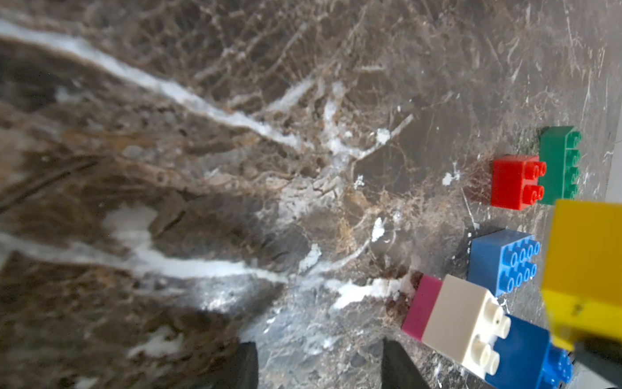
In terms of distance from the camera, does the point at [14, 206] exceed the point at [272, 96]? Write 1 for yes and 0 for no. 0
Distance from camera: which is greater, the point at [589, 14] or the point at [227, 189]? The point at [589, 14] sits farther back.
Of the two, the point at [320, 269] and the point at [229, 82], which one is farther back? the point at [320, 269]
